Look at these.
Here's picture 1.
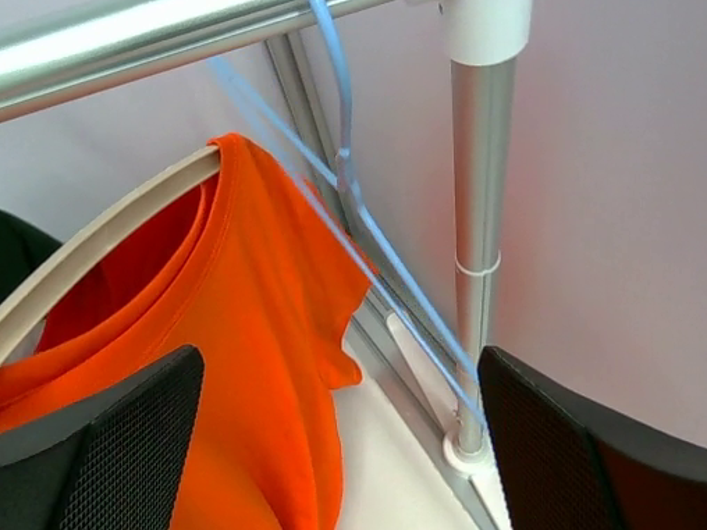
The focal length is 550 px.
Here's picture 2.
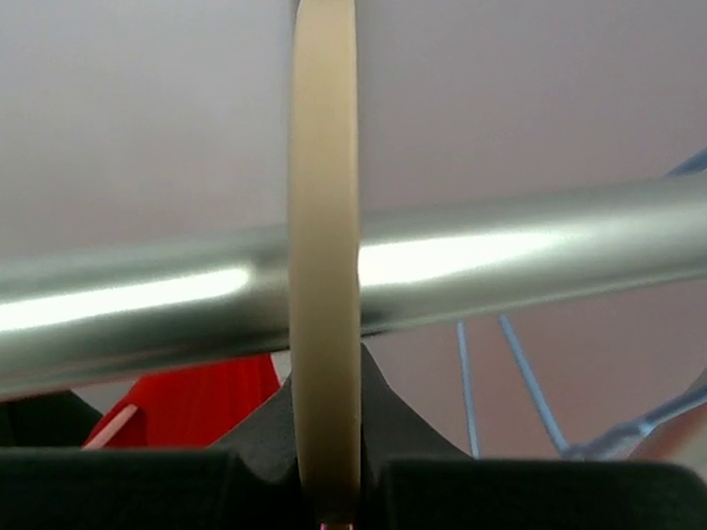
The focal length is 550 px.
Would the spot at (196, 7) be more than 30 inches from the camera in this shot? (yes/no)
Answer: No
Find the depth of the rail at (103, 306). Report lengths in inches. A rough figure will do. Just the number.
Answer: 3
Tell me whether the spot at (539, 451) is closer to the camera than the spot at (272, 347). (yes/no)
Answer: No
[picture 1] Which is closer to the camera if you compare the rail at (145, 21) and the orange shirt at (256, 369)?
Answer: rail
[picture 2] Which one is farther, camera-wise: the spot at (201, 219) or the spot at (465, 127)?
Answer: spot at (201, 219)
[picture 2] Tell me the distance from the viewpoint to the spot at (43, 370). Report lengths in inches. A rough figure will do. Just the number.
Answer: 3
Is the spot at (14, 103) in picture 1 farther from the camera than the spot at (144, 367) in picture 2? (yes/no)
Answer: Yes
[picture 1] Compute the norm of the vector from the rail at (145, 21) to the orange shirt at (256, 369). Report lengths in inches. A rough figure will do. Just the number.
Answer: 11
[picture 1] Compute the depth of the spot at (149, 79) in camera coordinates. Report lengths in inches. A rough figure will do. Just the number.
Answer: 20
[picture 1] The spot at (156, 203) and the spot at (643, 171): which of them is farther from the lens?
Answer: spot at (156, 203)
